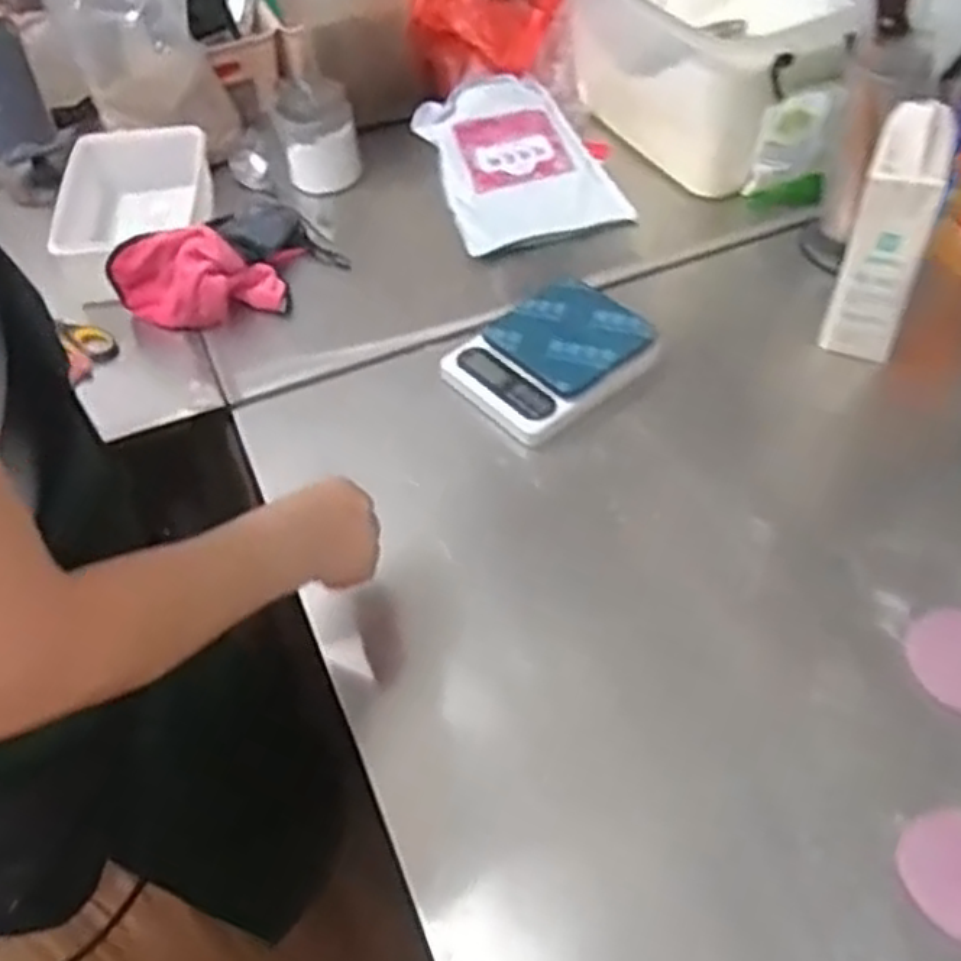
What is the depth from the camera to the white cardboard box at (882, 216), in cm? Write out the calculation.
Edges: (933, 99), (855, 359)
Physical size parallel to the image plane: about 24.3 cm
Size in the image = sqrt((933 - 855)^2 + (359 - 99)^2) = 271 px
Focal length: about 970 px
Depth = focal length * physical size / size in the image = 970 * 24.3 / 271 = 87.0 cm
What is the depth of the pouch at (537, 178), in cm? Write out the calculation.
Edges: (484, 77), (556, 237)
Physical size parallel to the image plane: about 20.2 cm
Size in the image = sqrt((556 - 484)^2 + (237 - 77)^2) = 175 px
Depth = focal length * physical size / size in the image = 970 * 20.2 / 175 = 112.0 cm
